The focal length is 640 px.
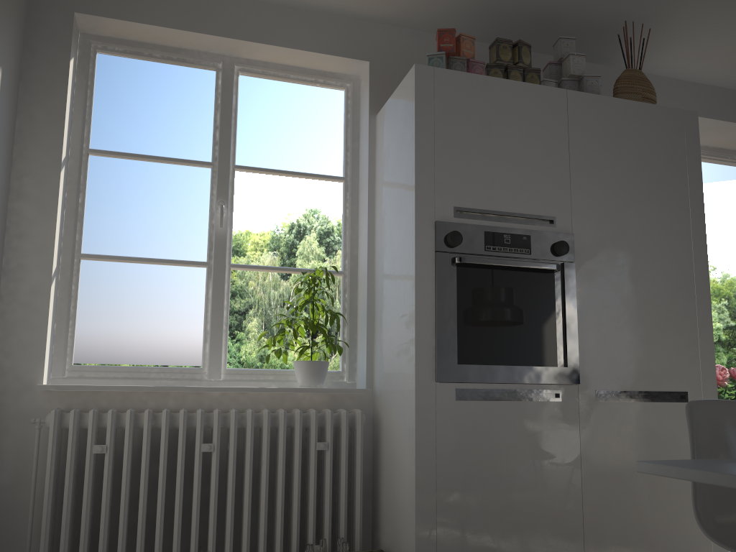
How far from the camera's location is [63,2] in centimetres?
264

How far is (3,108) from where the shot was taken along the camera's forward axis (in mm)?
2347

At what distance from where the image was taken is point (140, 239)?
278cm

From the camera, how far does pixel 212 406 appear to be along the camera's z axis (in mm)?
2592

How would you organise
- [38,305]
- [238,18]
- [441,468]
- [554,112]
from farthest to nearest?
[238,18] > [554,112] > [38,305] > [441,468]

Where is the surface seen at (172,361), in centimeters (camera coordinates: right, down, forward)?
(-85, 26, 275)

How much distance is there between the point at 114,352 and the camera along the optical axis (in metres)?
2.69

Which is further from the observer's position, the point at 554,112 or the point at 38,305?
the point at 554,112

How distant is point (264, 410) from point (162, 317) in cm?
65

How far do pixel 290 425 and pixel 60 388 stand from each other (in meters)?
0.87

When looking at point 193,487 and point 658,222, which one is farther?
point 658,222

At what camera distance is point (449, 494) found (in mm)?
2300

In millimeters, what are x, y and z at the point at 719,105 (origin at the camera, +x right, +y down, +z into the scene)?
(2000, -1114, 3627)

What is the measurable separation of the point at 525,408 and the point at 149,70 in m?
2.21

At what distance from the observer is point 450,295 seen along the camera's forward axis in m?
2.41

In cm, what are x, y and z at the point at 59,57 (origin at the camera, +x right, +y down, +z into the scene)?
(-126, -100, 261)

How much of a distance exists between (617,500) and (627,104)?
1674 millimetres

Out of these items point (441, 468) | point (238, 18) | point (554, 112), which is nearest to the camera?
point (441, 468)

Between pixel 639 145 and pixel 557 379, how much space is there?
3.66 ft

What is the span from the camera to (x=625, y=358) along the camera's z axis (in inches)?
102

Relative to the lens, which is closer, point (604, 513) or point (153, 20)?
point (604, 513)

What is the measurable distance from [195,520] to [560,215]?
1858 millimetres

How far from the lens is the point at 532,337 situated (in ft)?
8.16
